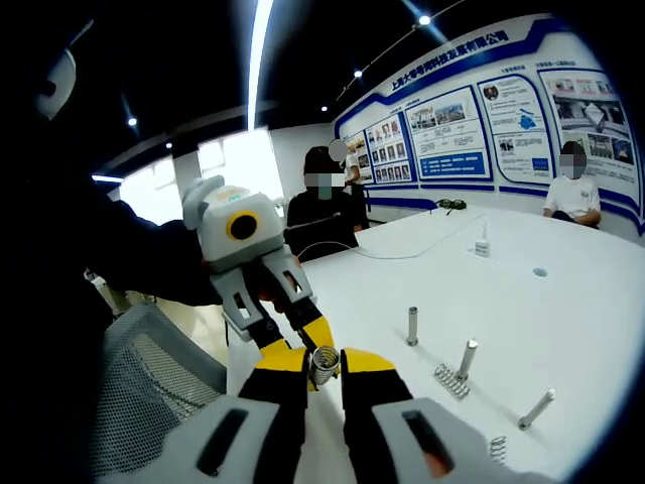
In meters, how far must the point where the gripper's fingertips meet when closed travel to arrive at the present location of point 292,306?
0.053

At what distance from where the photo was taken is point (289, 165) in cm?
455.4

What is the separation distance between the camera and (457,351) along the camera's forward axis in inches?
8.27

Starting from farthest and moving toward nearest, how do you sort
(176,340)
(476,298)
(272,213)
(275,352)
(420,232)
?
(420,232) > (476,298) > (176,340) > (272,213) > (275,352)

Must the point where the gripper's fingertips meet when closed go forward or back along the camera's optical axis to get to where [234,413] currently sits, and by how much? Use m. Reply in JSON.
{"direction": "back", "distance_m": 0.080}

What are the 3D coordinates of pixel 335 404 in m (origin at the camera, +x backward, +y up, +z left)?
(-0.188, -0.171, -0.010)

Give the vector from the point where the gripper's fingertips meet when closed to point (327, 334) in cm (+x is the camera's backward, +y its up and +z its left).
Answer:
(-2.6, -0.2, 0.3)

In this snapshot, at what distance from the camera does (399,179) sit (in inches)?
122.52

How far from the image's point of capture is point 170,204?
12.316ft

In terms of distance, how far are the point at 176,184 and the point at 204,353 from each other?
16.277 feet

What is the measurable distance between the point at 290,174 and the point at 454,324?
15.795 ft

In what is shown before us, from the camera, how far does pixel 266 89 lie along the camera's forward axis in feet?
9.193

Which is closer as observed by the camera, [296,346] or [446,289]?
[296,346]

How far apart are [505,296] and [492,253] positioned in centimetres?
20.1

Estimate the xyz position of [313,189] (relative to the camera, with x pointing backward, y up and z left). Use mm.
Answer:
(-1107, 325, 64)

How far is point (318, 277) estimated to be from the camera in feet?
1.742

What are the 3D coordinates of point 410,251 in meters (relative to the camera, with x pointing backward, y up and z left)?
(-0.556, -0.006, -0.235)

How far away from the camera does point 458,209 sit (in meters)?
0.898

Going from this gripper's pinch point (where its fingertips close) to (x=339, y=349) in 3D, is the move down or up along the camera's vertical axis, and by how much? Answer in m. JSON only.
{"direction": "down", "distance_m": 0.081}

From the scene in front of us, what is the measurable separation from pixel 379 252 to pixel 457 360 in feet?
1.397

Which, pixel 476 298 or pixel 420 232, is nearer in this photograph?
pixel 476 298

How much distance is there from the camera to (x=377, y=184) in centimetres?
372.6

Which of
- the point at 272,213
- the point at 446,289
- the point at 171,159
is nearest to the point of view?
the point at 272,213

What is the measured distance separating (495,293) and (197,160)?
5.162 m

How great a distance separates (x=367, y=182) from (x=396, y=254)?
3.771 metres

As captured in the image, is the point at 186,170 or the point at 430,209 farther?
the point at 186,170

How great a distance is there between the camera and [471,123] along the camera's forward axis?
1555 mm
